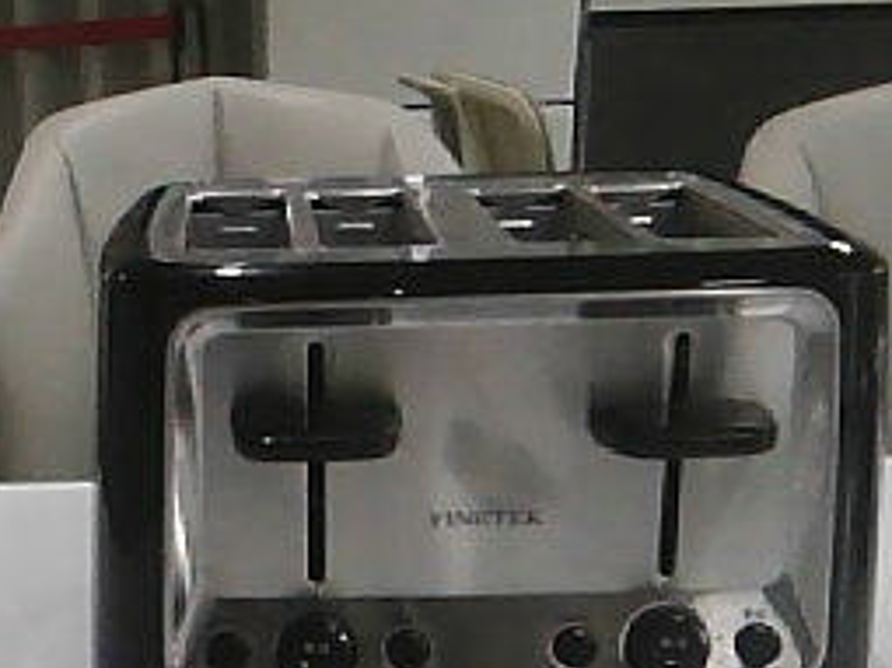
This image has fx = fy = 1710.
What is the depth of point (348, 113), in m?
1.57
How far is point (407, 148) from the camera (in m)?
1.55
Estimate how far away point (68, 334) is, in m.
1.46
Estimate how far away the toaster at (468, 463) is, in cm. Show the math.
Real span ≈ 25.1 cm
Edge pixels: (99, 463), (876, 463)
Apparent span = 876 - 99 = 777 px
Depth = focal length · real span / apparent span = 1710 · 25.1 / 777 = 55.2 cm
